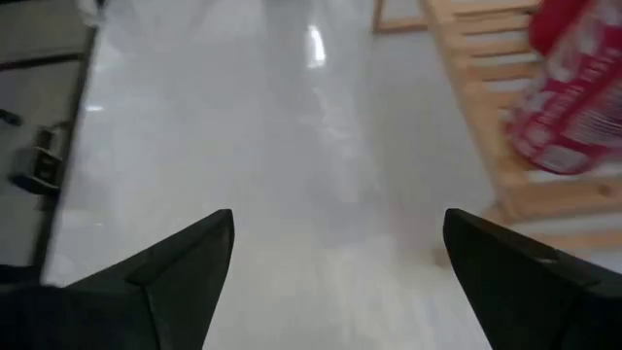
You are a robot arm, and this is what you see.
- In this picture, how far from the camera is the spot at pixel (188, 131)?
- 453 mm
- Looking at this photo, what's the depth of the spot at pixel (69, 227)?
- 392 mm
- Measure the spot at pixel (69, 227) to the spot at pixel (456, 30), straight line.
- 483 mm
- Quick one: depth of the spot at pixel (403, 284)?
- 343 mm
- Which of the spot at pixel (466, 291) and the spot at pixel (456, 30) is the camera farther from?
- the spot at pixel (456, 30)
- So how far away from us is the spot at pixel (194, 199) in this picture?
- 402 mm
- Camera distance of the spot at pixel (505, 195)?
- 209 mm
